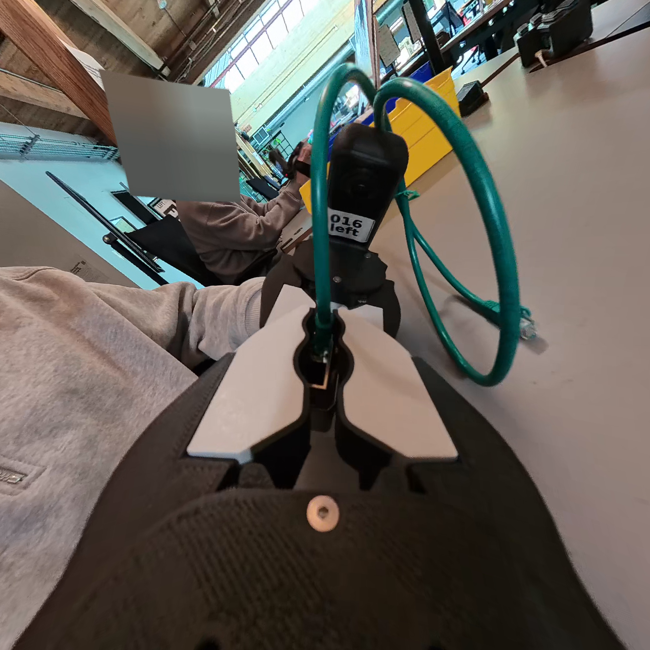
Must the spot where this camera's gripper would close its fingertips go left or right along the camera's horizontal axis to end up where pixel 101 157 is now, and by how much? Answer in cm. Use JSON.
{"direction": "left", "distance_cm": 377.6}

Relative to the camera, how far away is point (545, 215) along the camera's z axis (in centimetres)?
22.8

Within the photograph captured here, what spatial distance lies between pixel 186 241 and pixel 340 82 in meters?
1.373

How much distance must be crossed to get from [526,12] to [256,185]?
207.2cm

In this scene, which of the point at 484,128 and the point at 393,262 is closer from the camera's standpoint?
the point at 393,262

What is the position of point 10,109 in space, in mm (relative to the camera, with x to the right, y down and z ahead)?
(-3853, -2638, 3339)

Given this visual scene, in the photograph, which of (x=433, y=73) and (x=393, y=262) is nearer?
(x=393, y=262)

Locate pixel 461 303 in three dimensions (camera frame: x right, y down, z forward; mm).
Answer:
(111, -18, 221)

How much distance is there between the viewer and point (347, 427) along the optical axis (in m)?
0.071

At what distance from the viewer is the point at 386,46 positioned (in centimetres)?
298.1

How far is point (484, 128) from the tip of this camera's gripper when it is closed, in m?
0.510

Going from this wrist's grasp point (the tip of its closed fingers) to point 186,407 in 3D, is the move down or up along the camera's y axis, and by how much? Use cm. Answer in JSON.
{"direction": "down", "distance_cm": 3.0}

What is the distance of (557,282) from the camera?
7.07 inches

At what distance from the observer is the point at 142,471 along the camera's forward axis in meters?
0.060

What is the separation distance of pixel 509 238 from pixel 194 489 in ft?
0.330

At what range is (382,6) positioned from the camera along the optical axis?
14.547 feet

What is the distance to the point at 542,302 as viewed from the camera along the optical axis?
17.7 cm

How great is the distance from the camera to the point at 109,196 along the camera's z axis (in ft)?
14.092

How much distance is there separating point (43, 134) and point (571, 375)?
5855mm

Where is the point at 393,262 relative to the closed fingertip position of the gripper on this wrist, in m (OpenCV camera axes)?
(0.085, -0.070, 0.191)

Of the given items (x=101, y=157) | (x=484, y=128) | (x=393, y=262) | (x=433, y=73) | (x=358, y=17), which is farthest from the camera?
(x=101, y=157)

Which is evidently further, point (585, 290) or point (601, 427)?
point (585, 290)

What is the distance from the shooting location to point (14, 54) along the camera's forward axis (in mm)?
2923

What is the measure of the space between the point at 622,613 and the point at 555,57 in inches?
27.61

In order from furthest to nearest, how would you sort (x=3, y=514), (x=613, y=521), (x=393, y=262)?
1. (x=393, y=262)
2. (x=3, y=514)
3. (x=613, y=521)

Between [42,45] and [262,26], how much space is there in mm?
5475

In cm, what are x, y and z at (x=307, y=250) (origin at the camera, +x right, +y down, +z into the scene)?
(-1.3, -5.7, 21.0)
